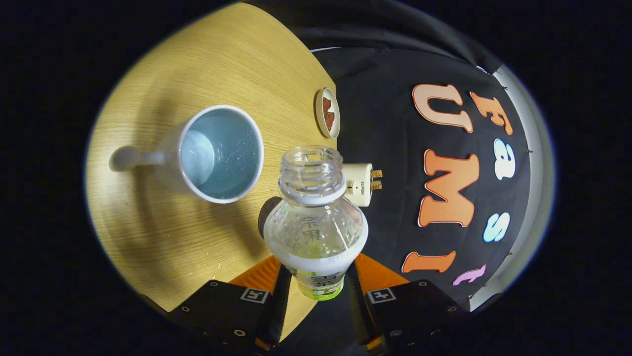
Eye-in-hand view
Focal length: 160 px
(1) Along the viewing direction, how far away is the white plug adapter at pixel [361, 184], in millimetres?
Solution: 383
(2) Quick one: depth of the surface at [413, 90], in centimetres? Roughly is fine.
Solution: 55
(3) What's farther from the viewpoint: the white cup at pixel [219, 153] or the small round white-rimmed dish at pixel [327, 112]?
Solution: small round white-rimmed dish
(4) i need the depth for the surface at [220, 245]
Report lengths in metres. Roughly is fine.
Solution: 0.16
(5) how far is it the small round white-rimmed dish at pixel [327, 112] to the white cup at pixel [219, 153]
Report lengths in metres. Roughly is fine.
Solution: 0.46
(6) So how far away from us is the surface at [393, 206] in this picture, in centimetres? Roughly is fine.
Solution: 61
